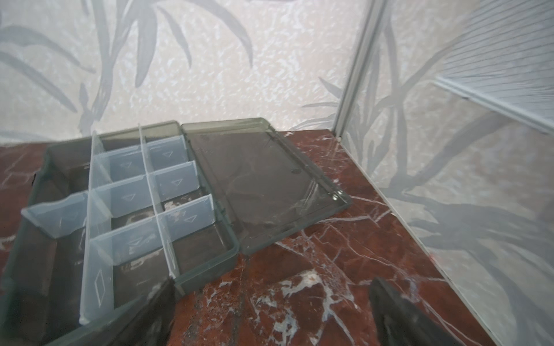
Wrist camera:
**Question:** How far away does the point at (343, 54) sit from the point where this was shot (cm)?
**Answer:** 44.4 centimeters

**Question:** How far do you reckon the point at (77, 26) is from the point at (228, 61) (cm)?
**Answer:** 25.0 centimeters

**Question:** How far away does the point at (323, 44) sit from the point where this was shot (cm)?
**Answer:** 42.3 centimeters

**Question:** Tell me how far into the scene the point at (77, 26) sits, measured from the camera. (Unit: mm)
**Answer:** 328 millimeters

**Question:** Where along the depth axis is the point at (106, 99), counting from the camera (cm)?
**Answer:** 40.0 centimeters

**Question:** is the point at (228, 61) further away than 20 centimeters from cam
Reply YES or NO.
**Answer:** YES

